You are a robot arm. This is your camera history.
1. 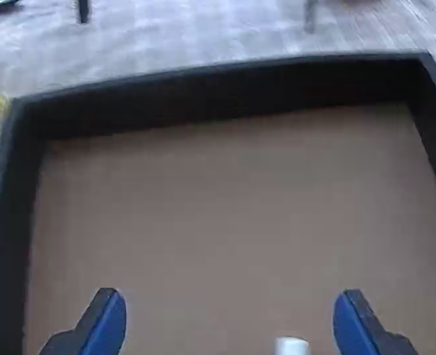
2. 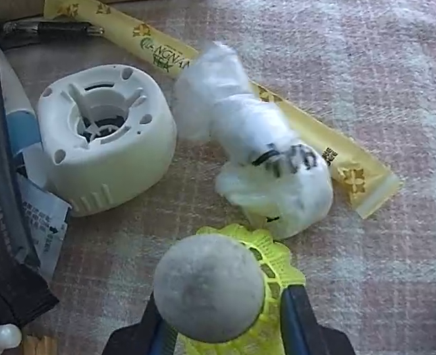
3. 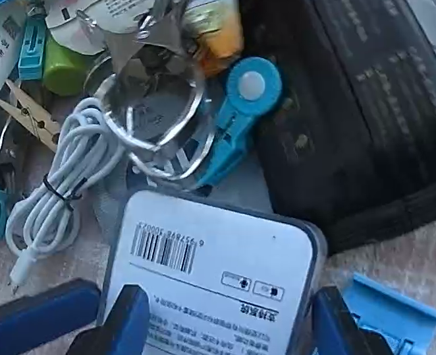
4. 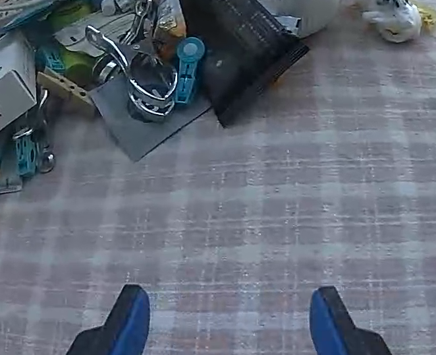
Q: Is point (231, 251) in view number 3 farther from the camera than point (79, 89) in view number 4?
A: no
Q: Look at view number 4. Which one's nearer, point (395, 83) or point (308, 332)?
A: point (308, 332)
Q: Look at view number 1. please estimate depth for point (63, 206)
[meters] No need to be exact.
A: 0.27
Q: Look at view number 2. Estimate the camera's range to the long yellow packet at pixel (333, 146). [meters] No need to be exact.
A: 0.17
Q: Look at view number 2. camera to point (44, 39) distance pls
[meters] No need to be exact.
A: 0.24
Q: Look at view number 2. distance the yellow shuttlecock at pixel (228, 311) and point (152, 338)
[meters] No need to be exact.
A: 0.02
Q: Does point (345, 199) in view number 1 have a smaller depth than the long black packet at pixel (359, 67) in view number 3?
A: no
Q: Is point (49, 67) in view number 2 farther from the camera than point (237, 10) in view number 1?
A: no
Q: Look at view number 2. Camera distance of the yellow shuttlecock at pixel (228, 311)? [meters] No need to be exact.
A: 0.08
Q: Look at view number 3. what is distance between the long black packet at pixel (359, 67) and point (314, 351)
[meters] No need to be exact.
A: 0.09
